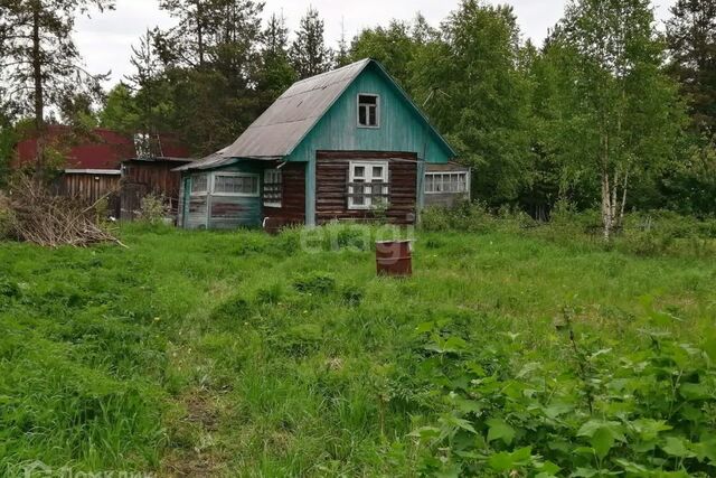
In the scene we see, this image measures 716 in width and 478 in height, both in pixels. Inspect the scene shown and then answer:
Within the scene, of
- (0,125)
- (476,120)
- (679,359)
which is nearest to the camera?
(679,359)

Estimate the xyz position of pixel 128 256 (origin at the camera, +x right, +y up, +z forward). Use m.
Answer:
(-4.56, -0.36, 11.94)

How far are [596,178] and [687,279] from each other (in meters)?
14.0

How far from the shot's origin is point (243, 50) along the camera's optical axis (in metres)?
33.1

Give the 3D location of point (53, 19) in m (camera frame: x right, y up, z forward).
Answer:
(-10.35, 7.44, 20.42)

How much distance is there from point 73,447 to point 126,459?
0.37m

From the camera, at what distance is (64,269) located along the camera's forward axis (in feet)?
32.3

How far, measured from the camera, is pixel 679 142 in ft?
87.5

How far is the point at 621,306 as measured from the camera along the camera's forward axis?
325 inches

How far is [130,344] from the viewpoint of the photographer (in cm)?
587

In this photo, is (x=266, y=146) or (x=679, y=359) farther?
(x=266, y=146)

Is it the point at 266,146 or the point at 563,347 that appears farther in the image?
the point at 266,146

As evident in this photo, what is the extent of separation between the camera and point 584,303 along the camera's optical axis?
27.7 ft

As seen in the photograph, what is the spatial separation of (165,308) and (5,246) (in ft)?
23.1

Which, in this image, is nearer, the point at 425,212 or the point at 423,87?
the point at 425,212

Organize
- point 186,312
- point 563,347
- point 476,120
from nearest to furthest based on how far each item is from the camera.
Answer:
point 563,347
point 186,312
point 476,120

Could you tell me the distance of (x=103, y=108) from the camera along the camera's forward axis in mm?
23625

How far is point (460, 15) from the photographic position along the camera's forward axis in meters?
29.5

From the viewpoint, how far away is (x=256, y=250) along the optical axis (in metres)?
13.8

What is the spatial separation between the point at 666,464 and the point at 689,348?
55 cm

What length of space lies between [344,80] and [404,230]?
5.58m

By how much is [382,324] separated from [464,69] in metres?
24.8

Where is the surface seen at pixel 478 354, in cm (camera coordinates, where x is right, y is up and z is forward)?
(77, -73, 383)
